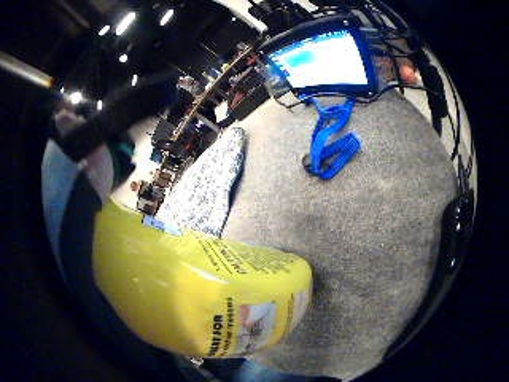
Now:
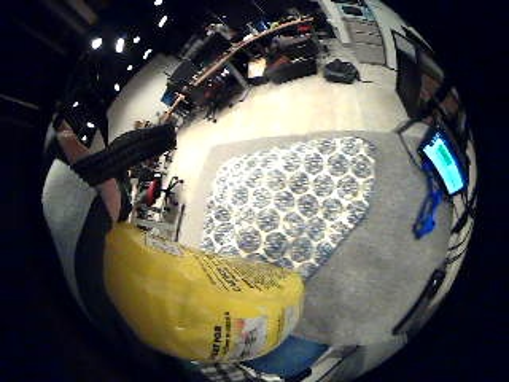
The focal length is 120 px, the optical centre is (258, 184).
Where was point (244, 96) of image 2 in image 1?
[217, 138]
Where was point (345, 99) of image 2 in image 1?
hidden
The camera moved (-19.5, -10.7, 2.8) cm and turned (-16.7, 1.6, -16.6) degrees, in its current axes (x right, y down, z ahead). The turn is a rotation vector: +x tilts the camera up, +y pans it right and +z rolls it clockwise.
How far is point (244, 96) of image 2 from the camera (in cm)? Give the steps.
Same point in image 1: (217, 138)
Lens distortion: too large to triangulate
Estimated depth ≈ 159.6 cm
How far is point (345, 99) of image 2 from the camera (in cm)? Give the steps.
Same point in image 1: hidden, so can't triangulate
Estimated depth ≈ 72.8 cm
